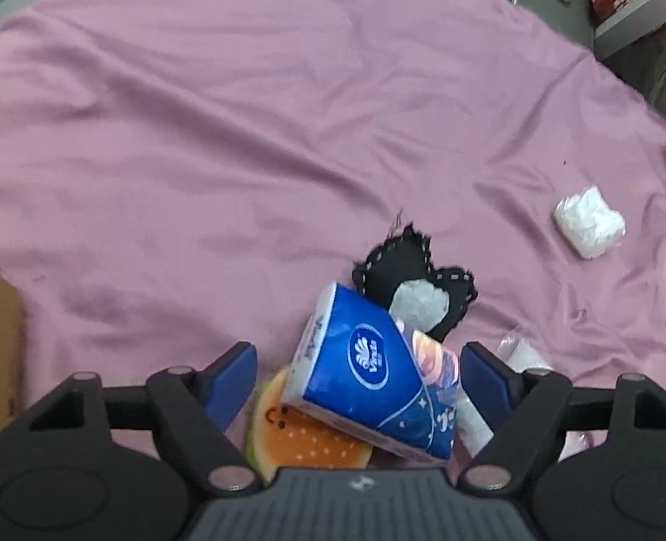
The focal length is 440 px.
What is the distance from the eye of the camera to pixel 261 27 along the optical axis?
26.9cm

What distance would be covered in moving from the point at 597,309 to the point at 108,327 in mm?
275

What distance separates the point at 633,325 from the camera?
0.770 feet

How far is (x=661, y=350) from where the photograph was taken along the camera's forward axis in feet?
0.740

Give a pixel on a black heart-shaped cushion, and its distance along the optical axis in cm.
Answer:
(413, 271), 19.2 cm

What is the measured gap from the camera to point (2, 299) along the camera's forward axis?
140 millimetres

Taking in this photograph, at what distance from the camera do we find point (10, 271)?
0.580 ft

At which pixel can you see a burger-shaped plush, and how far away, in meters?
[301,435], 0.156 meters

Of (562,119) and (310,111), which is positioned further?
(562,119)

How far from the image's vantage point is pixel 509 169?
0.266 m

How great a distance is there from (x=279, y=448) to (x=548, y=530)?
122 millimetres

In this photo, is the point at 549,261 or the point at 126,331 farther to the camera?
the point at 549,261

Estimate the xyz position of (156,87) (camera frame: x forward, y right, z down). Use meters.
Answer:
(0.218, -0.101, -0.101)

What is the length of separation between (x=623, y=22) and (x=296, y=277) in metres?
0.586

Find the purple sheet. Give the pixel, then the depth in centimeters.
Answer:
[247,118], 22.9 centimeters

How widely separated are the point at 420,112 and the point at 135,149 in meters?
0.179

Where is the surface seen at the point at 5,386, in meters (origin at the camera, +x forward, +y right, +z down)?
(0.136, -0.133, 0.049)

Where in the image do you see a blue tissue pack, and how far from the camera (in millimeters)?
(371, 371), 154 millimeters

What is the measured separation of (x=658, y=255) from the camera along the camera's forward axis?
0.840 ft

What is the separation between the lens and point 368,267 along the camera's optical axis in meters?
0.193
